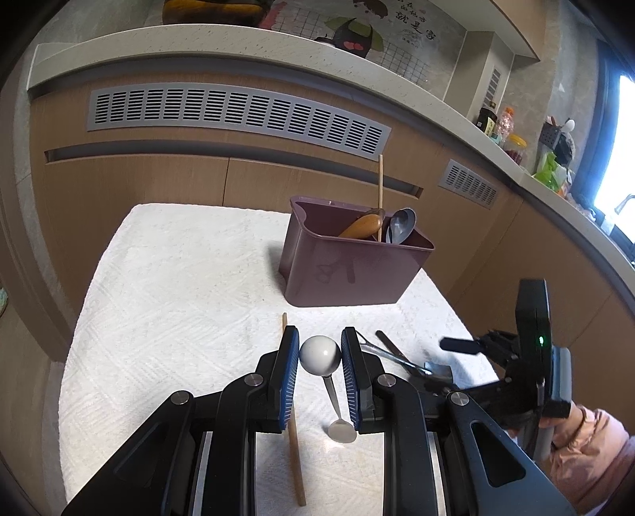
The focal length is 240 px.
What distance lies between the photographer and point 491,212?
2.193ft

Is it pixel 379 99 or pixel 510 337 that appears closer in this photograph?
pixel 510 337

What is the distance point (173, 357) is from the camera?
0.192 meters

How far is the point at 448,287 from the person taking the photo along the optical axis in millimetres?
879

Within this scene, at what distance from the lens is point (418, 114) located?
15.62 inches

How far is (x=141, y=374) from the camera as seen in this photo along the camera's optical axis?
16.5 cm

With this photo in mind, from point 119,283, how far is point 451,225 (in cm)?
78.6

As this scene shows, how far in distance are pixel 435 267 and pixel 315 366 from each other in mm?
769

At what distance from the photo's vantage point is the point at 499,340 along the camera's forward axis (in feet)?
0.742

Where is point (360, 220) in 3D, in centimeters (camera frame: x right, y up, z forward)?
(5.1, 5.8, 28.3)

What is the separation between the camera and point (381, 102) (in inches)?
14.96

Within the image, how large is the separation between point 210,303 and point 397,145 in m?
0.458

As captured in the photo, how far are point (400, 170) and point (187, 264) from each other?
463mm

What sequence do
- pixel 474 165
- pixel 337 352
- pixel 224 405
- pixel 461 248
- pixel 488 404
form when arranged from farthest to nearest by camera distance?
pixel 461 248 → pixel 474 165 → pixel 488 404 → pixel 337 352 → pixel 224 405

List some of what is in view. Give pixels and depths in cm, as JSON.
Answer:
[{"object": "white cloth", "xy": [179, 286], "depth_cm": 25.8}, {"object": "small metal spoon", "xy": [320, 354], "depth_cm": 10.3}, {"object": "maroon utensil bin", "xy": [349, 262], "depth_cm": 26.8}]

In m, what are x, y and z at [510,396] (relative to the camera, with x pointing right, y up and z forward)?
(0.168, -0.111, 0.141)

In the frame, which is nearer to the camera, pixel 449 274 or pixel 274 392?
pixel 274 392

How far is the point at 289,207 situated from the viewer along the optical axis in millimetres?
486
